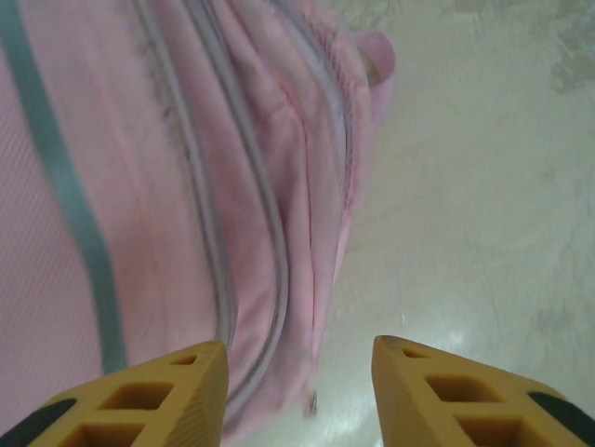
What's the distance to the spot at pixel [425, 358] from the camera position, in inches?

3.0

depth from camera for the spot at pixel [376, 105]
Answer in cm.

23.1

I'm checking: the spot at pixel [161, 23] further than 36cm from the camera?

no

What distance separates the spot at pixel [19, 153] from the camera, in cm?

13.4

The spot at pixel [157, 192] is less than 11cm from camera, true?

no

